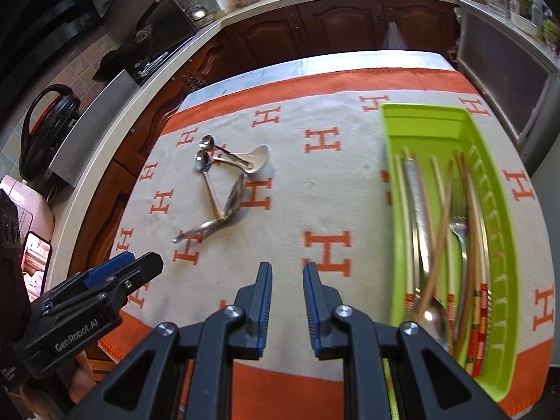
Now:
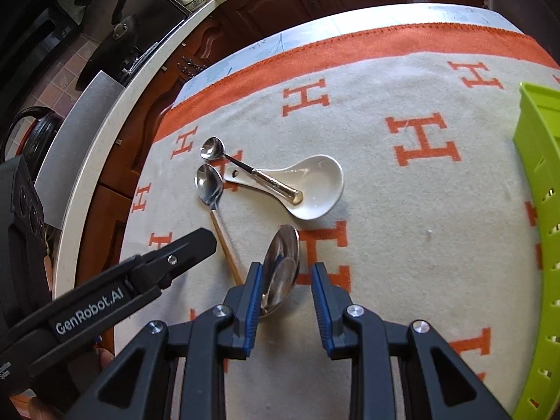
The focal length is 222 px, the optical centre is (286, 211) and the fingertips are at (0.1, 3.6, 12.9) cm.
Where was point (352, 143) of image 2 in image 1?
[284, 142]
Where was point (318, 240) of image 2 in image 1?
[257, 185]
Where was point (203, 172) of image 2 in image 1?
[200, 154]
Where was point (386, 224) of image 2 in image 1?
[291, 178]
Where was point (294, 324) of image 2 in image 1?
[239, 226]
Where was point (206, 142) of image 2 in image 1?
[204, 137]
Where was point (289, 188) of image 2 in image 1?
[247, 161]
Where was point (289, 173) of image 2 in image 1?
[248, 155]
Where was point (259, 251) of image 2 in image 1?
[227, 192]
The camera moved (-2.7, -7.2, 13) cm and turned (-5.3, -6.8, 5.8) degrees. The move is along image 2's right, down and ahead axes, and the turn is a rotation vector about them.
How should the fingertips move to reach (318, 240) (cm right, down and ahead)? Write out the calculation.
In image 1: (257, 185)
Lens distortion: small
Corrected for the turn = (257, 185) rotated by (5.3, 6.8, -5.8) degrees = (280, 166)
Parallax in y = 166 − 240 = -74 px
Pixels from centre = 166 − 211 = -45 px
Depth = (focal length × move down − pixels from centre × move ahead) ÷ parallax = (222 × (-7.2) − (-45) × 13) ÷ (-74) = (-1598.4 − (-585)) ÷ (-74) = -1013.4 ÷ (-74) = 13.7 cm
Right of the camera = (x − centre x) × depth ÷ focal length = (318 − 286) × 13.7 ÷ 222 = 2.0 cm
Down from the camera = (y − centre y) × depth ÷ focal length = (240 − 211) × 13.7 ÷ 222 = 1.8 cm
Offset = (right, down, depth) − fingertips = (2.0, 1.8, 13.7) − (0.1, 3.6, 12.9) = (1.9, -1.8, 0.8) cm
Between the fingers? maybe
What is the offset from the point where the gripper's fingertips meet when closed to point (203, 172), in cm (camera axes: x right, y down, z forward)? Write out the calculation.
In image 1: (200, 154)
Lens distortion: too large to triangulate
Estimated depth ≈ 19.9 cm
Right of the camera ≈ -7.9 cm
Down from the camera ≈ -3.7 cm
Offset = (right, down, depth) − fingertips = (-7.9, -3.7, 19.9) − (0.1, 3.6, 12.9) = (-8.0, -7.3, 7.0) cm
Between the fingers? no
